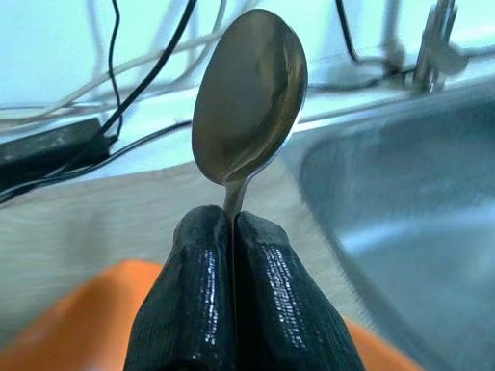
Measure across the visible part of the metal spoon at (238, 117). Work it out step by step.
Real size ≈ 5.3 cm
Edge pixels: (208, 178), (285, 24)
Size in pixels = √((285 − 208)² + (178 − 24)²) = 172 px
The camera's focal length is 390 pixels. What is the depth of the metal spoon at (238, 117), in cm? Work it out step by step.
Depth = focal length × real size / size in pixels = 390 × 5.3 / 172 = 12.0 cm
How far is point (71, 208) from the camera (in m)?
0.37
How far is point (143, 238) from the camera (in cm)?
32.6
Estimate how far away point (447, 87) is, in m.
0.47
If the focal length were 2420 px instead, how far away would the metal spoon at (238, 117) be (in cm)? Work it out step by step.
Depth = focal length × real size / size in pixels = 2420 × 5.3 / 172 = 74.6 cm
